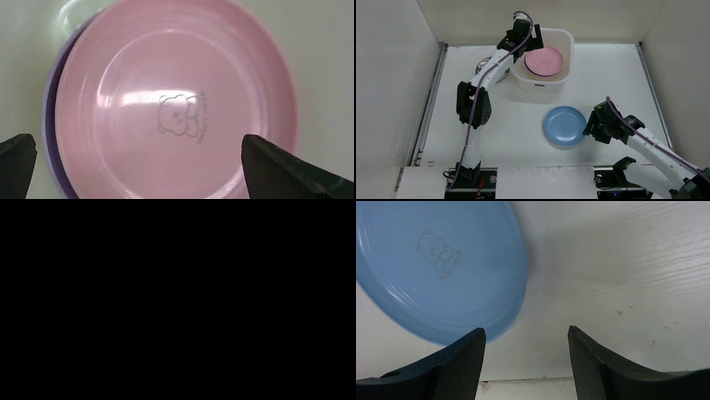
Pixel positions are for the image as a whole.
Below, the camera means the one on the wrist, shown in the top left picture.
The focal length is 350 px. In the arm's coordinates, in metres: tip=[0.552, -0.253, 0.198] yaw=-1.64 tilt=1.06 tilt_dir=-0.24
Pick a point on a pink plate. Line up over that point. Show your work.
Pink plate: pixel (177, 116)
Spot straight below the gripper: (106, 148)
Gap right in the picture ≈ 0.054 m
Gap up in the picture ≈ 0.025 m
Picture right, in the arm's axes = (cos(yaw), sin(yaw)) = (cos(-1.64), sin(-1.64)) = (-0.069, -0.998)
Picture up, in the arm's axes = (-sin(yaw), cos(yaw)) = (0.998, -0.069)
Move = gap right · picture right + gap up · picture up = 0.054 · (-0.069, -0.998) + 0.025 · (0.998, -0.069) = (0.021, -0.056) m
Goal = tip + move = (0.552, -0.253) + (0.021, -0.056) = (0.573, -0.309) m
Length of the move = √(0.021² + (-0.056)²) = 0.060 m
Already lined up (within 0.02 m)? 0.060 ≥ 0.02, so no
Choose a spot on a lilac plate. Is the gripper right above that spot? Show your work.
Lilac plate: pixel (54, 154)
Spot straight below the gripper: (106, 148)
Gap right in the picture ≈ -0.037 m
Gap up in the picture ≈ -0.004 m
Picture right, in the arm's axes = (cos(yaw), sin(yaw)) = (cos(-1.64), sin(-1.64)) = (-0.069, -0.998)
Picture up, in the arm's axes = (-sin(yaw), cos(yaw)) = (0.998, -0.069)
Move = gap right · picture right + gap up · picture up = -0.037 · (-0.069, -0.998) + (-0.004) · (0.998, -0.069) = (-0.001, 0.037) m
Goal = tip + move = (0.552, -0.253) + (-0.001, 0.037) = (0.551, -0.216) m
Length of the move = √((-0.001)² + 0.037²) = 0.037 m
Lined up (within 0.02 m)? 0.037 ≥ 0.02, so no
